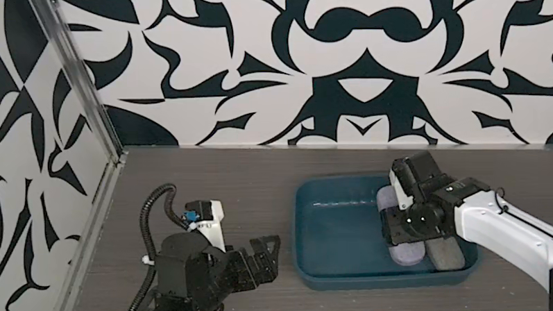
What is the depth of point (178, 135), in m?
1.246
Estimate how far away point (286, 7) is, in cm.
100.6
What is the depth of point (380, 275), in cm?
98.5
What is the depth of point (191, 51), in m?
1.075
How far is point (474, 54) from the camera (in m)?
1.099
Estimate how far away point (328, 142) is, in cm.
126.5
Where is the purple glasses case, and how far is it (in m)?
(404, 254), 0.950 m
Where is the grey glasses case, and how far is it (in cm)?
(445, 253), 101.4 cm
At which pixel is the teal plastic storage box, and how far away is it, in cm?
(340, 242), 104.2 cm
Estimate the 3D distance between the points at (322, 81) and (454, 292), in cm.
52.0
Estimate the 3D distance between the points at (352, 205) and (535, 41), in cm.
50.2
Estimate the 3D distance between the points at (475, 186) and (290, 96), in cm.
56.6
